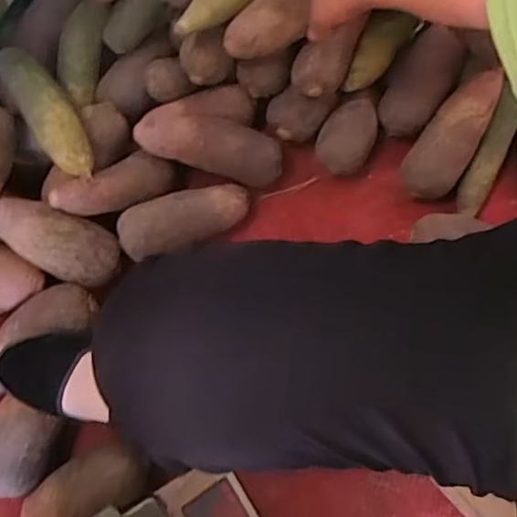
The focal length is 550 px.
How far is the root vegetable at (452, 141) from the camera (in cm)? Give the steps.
Edge pixels: (501, 69), (412, 196)
Real span ≈ 20.0 cm
Span in the image = √((501 − 412)² + (196 − 69)²) = 155 px
Depth = focal length × real span ÷ span in the image = 550 × 20.0 ÷ 155 = 71.0 cm
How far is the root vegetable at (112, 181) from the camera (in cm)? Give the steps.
Edge pixels: (53, 207), (169, 161)
Real span ≈ 15.3 cm
Span in the image = √((169 − 53)² + (207 − 161)²) = 125 px
Depth = focal length × real span ÷ span in the image = 550 × 15.3 ÷ 125 = 67.3 cm
